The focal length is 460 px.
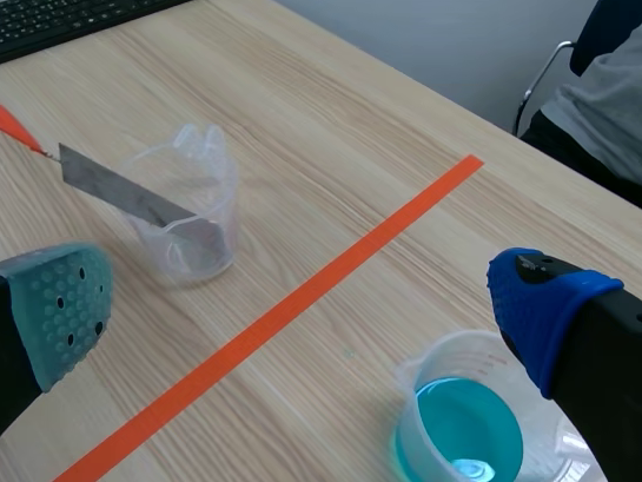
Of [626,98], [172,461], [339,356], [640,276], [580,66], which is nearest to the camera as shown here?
[172,461]

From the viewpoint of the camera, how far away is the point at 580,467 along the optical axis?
301 millimetres

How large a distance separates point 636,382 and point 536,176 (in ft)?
1.503

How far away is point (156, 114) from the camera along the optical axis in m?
0.533

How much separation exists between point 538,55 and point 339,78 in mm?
556

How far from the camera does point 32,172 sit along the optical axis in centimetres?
47.6

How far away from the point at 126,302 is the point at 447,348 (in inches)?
10.30

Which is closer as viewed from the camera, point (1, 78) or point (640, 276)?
point (640, 276)

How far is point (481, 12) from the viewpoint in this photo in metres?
0.867

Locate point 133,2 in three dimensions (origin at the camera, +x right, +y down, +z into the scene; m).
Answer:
(-0.264, -0.336, 0.666)

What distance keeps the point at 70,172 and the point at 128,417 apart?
173 mm

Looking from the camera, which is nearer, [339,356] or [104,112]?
[339,356]

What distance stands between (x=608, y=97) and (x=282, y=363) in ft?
2.063

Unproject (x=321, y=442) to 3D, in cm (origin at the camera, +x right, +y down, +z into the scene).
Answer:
(0.0, 14.0, 31.7)

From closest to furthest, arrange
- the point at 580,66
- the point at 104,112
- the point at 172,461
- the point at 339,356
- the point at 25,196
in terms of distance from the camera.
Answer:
the point at 172,461
the point at 339,356
the point at 25,196
the point at 104,112
the point at 580,66

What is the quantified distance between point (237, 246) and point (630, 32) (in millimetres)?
749

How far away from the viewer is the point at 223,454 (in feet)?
1.026

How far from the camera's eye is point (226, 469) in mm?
307

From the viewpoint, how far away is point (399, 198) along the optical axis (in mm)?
459

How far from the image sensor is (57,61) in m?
0.595

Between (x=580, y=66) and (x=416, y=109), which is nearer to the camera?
(x=416, y=109)

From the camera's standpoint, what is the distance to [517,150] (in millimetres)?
505

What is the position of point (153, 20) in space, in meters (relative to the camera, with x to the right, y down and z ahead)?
(-0.234, -0.309, 0.661)
